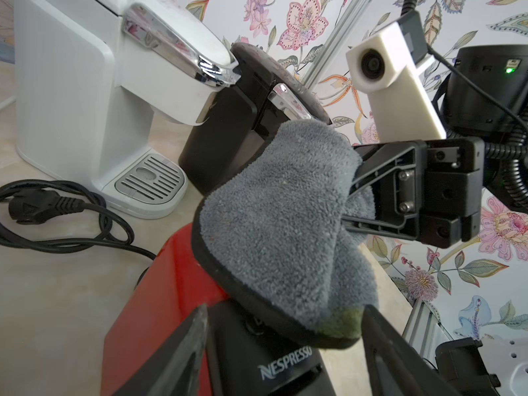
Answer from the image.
Along the gripper's pointing direction, would the white machine at (114, 61) lie beyond a 30 centimetres advance?
Answer: Nope
Along the gripper's pointing direction, would the grey cloth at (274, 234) lie beyond a 1 centimetre advance?
Answer: Yep
need to line up on the grey cloth, how much each way
(in cm)
Answer: 0.6 left; 2.5 up
Please tell me how far I should go up or down in the gripper frame to center on the white machine at (114, 61). (in cm)
Answer: 9.8 up
Is the white machine at (114, 61) on the left or right of the gripper as seen in the photo?
Answer: left
